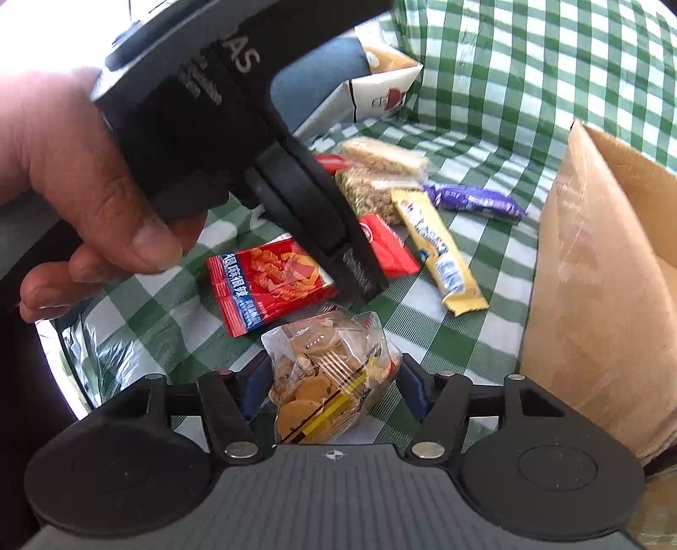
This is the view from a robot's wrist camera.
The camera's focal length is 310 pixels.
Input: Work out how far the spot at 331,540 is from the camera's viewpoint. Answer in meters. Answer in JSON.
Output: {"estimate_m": 0.035}
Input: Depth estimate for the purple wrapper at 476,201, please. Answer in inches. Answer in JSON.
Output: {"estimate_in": 11.9}
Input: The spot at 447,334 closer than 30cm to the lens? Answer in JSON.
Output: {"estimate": true}
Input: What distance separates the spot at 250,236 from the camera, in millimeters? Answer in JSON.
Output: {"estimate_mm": 272}
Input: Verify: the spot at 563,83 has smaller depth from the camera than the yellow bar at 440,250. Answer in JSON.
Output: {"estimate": false}
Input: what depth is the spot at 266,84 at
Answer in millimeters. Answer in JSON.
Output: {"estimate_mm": 69}
